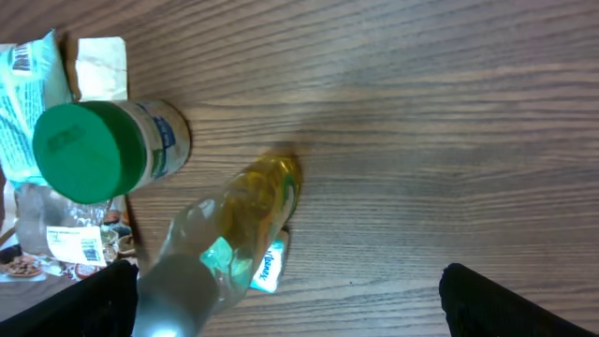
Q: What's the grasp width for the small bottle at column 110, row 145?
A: 62 millimeters
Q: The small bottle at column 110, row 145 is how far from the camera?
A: 184 millimeters
